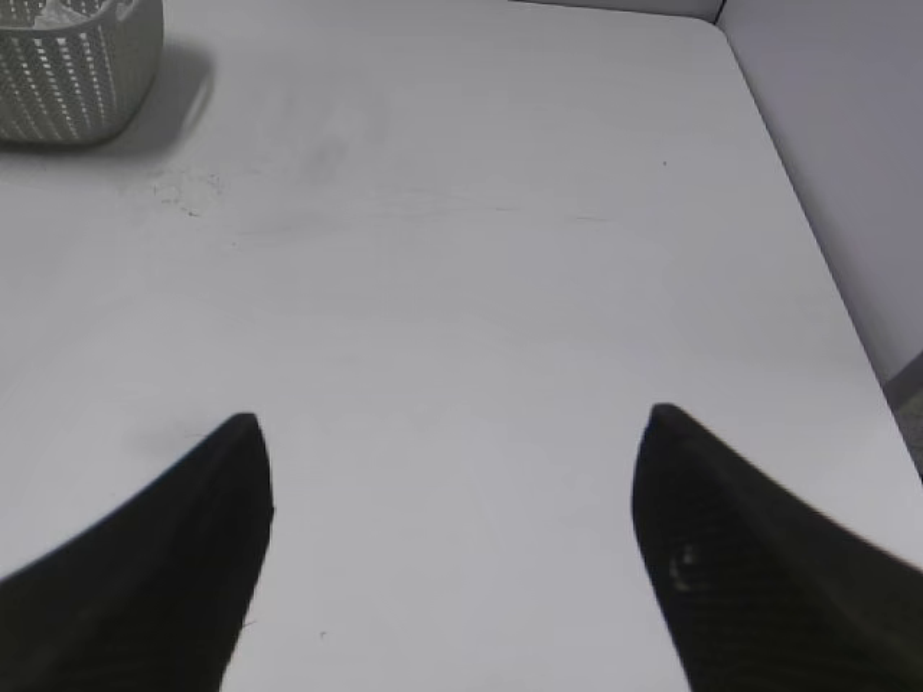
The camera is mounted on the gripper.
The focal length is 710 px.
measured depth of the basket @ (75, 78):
16.0 inches.
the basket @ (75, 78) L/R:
Left.
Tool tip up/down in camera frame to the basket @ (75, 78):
Up.
